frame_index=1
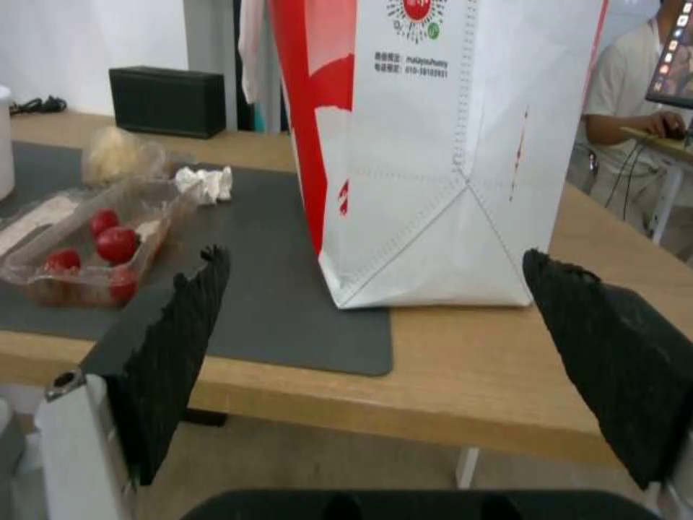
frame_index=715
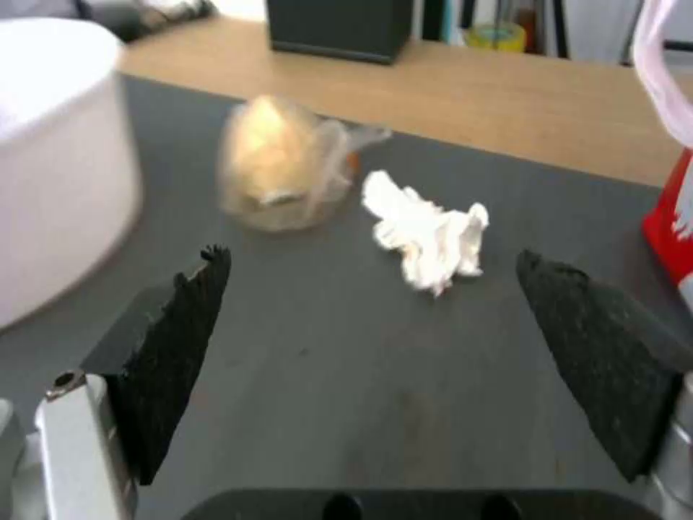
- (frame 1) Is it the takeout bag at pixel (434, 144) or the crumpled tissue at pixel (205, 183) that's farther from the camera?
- The crumpled tissue.
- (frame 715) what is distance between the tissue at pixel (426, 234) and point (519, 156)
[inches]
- Around 6.3 inches.
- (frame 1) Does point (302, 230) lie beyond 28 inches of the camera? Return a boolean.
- False
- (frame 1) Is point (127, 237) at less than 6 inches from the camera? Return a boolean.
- False
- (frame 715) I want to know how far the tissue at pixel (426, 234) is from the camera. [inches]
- Around 9.1 inches.
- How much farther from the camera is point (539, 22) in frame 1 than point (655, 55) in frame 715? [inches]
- 5.8 inches.
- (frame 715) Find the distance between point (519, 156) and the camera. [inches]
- Around 13.0 inches.
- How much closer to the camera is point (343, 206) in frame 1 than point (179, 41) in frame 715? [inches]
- 13.0 inches.
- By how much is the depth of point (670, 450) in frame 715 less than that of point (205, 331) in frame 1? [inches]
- 1.2 inches.
